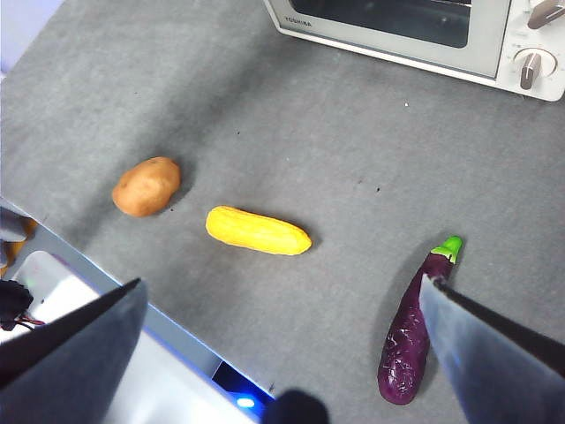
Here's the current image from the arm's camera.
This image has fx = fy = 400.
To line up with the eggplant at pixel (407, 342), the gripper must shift right.
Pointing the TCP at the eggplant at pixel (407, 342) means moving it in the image down.
